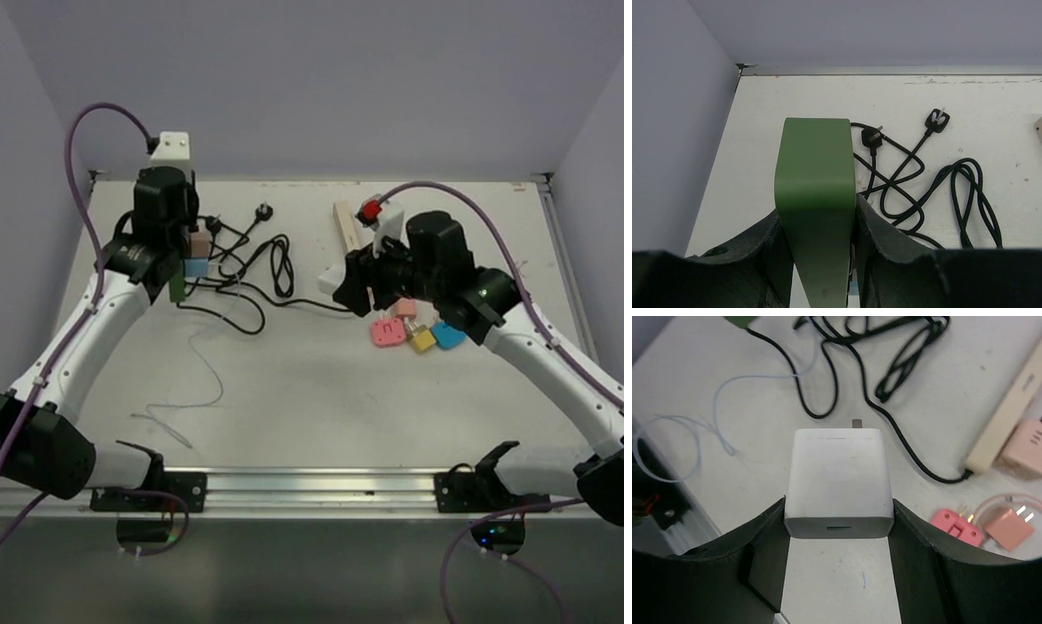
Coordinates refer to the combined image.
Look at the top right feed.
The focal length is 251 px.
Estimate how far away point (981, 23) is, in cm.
41.9
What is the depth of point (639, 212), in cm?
38.9
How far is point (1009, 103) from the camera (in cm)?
45.2
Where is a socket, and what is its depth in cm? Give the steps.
Pixel: (816, 205)
Edge pixels: (778, 213), (854, 213)
Size in the image = 854 − 778 = 76 px
Actual size ≈ 3.1 cm
Depth = focal length × actual size ÷ size in the image = 251 × 3.1 ÷ 76 = 10.2 cm
